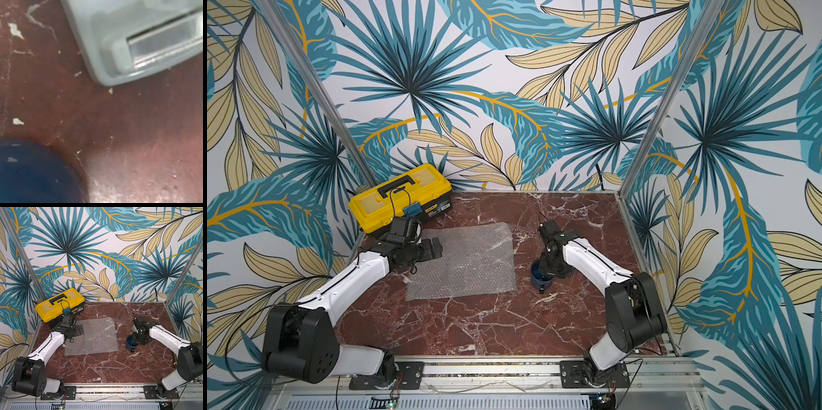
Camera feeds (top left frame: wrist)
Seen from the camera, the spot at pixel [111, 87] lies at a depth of 144 millimetres.
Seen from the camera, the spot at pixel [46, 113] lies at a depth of 142 millimetres.
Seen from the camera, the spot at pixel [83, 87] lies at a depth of 142 millimetres.
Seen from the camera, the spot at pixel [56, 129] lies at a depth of 144 millimetres.
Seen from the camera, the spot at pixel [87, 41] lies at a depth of 116 millimetres.
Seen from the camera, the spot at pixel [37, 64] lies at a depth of 139 millimetres.
